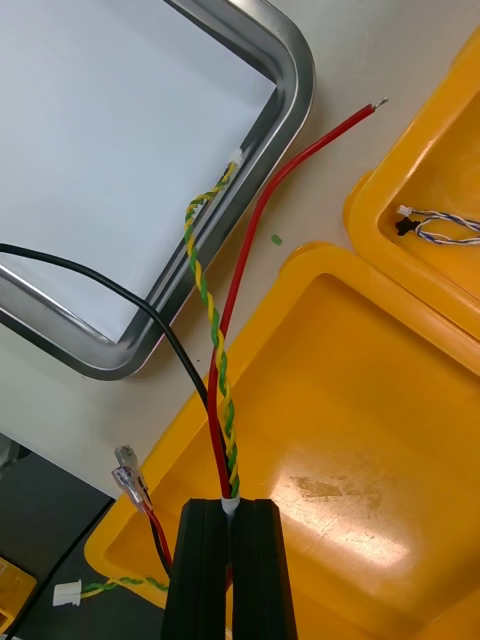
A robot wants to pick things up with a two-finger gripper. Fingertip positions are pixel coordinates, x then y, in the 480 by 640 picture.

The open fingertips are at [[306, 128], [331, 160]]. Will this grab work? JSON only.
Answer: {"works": true}

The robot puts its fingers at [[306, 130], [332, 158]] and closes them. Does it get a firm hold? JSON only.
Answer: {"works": true}

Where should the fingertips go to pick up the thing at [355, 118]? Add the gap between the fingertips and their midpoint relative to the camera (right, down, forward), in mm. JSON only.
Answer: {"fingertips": [[273, 158], [293, 188]], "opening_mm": 21, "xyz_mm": [31, -87, 235]}

